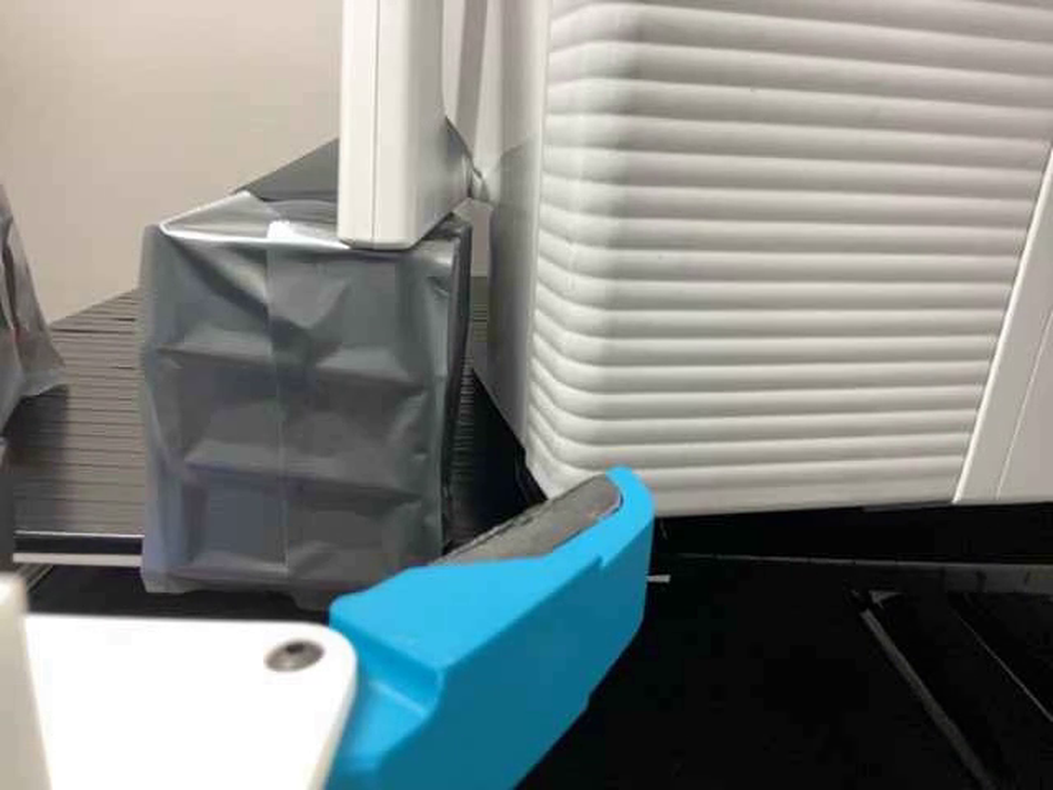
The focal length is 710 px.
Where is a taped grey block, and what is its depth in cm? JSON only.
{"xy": [298, 413], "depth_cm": 21.4}
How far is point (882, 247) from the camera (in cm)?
19.2
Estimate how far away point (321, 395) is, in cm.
21.2
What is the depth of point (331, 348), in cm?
20.6
